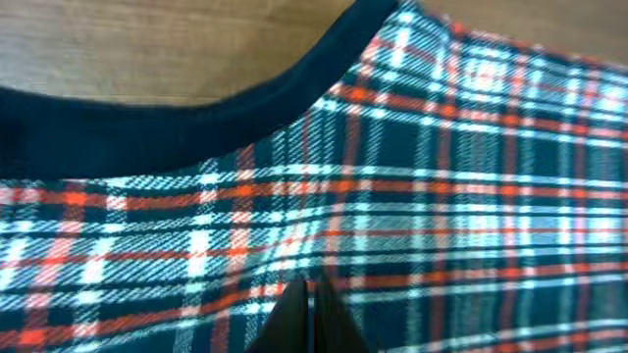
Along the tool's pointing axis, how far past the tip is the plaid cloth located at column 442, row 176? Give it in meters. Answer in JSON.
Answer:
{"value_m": 0.059}
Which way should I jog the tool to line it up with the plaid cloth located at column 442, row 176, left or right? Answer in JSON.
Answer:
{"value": "right"}
